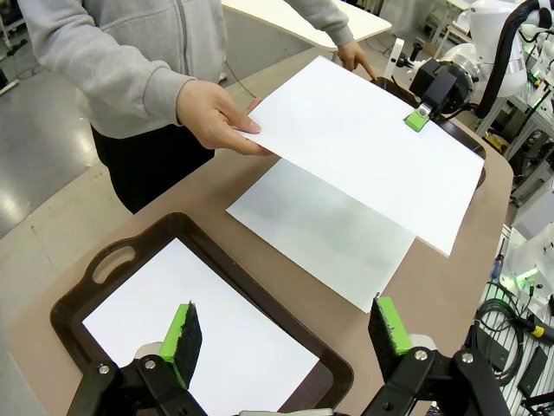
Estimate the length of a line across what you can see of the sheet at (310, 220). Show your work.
Actual size ≈ 30.1 cm
Edge pixels: (255, 183), (392, 275)
Size in the image = √((392 − 255)² + (275 − 183)²) = 165 px
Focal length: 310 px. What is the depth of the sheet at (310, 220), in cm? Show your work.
Depth = focal length × actual size / size in the image = 310 × 30.1 / 165 = 56.6 cm
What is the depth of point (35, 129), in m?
1.68
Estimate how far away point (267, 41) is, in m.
2.41
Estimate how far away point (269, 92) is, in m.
2.18
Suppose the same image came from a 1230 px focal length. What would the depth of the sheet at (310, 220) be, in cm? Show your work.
Depth = focal length × actual size / size in the image = 1230 × 30.1 / 165 = 224.4 cm
